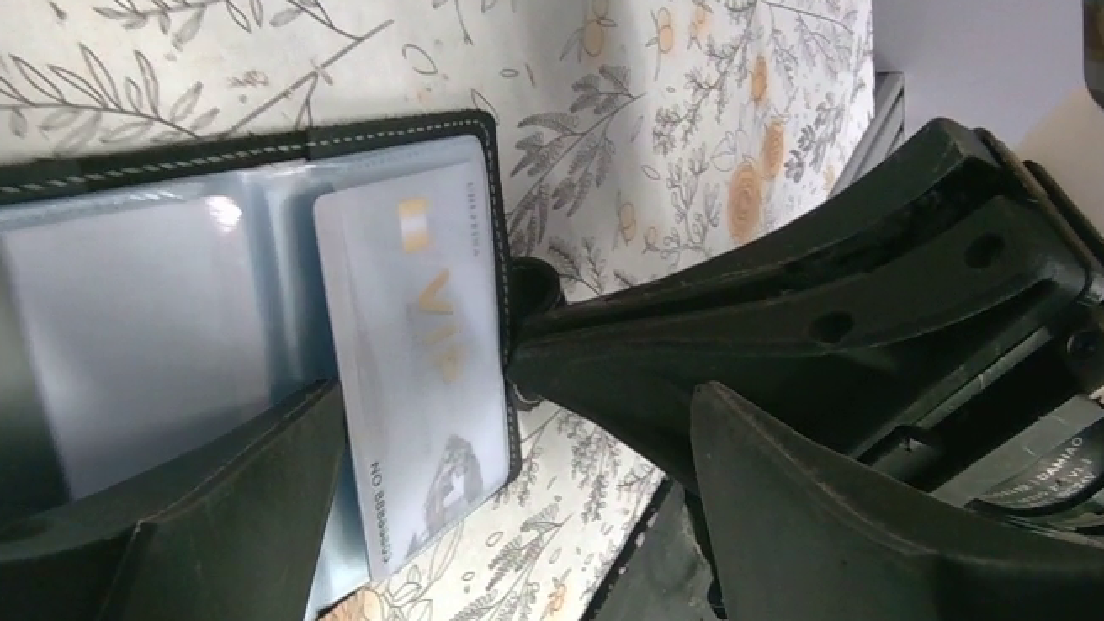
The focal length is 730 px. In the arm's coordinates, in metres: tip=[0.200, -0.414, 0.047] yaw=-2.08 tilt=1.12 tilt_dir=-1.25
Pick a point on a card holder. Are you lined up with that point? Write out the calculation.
Card holder: pixel (73, 307)
Spot straight below the gripper: (420, 373)
Offset right in the image ≈ -0.070 m
Offset up in the image ≈ 0.024 m
Image right, in the arm's axes = (cos(yaw), sin(yaw)) = (cos(-2.08), sin(-2.08)) = (-0.487, -0.873)
Image up, in the arm's axes = (-sin(yaw), cos(yaw)) = (0.873, -0.487)
Move = offset right * image right + offset up * image up = -0.070 * (-0.487, -0.873) + 0.024 * (0.873, -0.487) = (0.055, 0.049) m
Target = tip + move = (0.200, -0.414) + (0.055, 0.049) = (0.255, -0.365) m
Distance to move = sqrt(0.055^2 + 0.049^2) = 0.074 m
Lined up (within 0.02 m)? 0.074 >= 0.02, so no
